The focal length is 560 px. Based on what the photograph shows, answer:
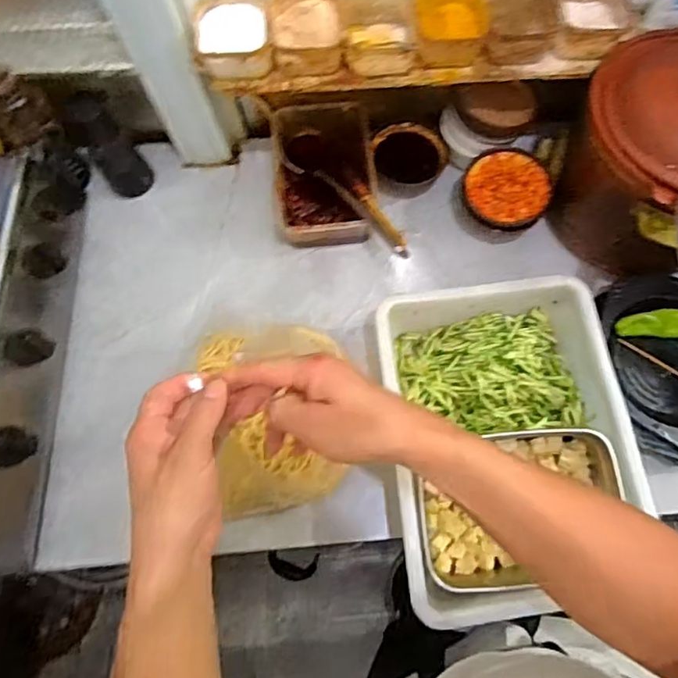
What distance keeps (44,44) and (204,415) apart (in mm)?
540

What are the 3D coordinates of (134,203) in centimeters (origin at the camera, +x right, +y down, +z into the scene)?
(-28.9, -20.1, 79.7)

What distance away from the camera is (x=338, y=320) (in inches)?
29.31

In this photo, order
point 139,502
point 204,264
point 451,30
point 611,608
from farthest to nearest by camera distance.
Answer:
point 204,264, point 451,30, point 139,502, point 611,608

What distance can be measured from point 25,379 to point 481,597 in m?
0.53

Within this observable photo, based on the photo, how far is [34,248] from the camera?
69.4cm

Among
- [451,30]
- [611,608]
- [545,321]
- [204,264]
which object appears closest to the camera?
[611,608]

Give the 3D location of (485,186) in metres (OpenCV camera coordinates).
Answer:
(0.202, -0.213, 0.723)

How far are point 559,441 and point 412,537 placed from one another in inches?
7.67

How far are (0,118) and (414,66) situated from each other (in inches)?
19.98

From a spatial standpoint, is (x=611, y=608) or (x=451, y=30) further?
(x=451, y=30)

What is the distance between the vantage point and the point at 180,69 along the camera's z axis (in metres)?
0.63

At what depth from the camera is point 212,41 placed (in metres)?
0.57

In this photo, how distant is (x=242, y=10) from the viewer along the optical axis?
0.59 meters

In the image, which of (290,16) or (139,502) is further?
(290,16)

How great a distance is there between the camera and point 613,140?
54.9 centimetres

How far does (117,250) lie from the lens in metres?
0.77

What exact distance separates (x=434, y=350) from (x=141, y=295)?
0.39 metres

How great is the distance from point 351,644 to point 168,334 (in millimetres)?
1040

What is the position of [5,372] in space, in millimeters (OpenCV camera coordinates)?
(-359, 27, 646)

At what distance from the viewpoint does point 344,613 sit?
1.47m

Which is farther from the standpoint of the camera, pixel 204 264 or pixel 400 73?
pixel 204 264

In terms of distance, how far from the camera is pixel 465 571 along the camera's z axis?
2.023 ft
